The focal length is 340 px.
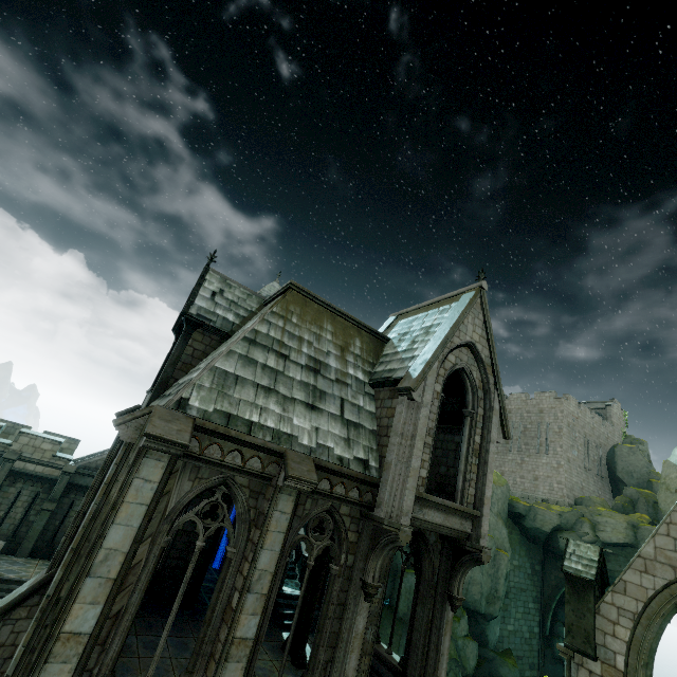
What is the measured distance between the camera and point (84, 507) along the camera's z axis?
38.9 feet

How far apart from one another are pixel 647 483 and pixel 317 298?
4575 centimetres

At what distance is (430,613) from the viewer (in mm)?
11195

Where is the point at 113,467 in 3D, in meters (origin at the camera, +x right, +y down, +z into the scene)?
(-4.83, 2.76, 7.27)

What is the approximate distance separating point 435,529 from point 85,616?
904 cm

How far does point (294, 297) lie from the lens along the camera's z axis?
13.1 meters

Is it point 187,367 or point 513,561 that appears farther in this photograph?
point 513,561

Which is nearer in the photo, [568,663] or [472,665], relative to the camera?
[568,663]

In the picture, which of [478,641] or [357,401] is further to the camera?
[478,641]

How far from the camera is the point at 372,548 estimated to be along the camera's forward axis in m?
9.83

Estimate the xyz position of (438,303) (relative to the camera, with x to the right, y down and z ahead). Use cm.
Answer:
(459, -163, 1555)

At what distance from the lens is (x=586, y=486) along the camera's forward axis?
3709cm

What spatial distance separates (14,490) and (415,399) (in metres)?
23.7

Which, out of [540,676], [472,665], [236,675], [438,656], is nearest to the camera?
[236,675]

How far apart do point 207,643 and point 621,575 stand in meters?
13.4

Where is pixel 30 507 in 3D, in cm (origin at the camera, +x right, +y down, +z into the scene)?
(-1815, 993, 1992)

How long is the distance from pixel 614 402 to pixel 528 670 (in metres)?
33.6

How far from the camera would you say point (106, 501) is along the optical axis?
695cm

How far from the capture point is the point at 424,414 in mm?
10914

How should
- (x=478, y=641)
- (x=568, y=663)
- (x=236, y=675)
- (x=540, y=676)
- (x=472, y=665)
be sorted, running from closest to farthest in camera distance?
1. (x=236, y=675)
2. (x=568, y=663)
3. (x=472, y=665)
4. (x=478, y=641)
5. (x=540, y=676)

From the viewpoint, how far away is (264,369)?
10250 millimetres

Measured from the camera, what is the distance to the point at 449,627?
11039 millimetres

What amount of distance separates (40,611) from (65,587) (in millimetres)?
540
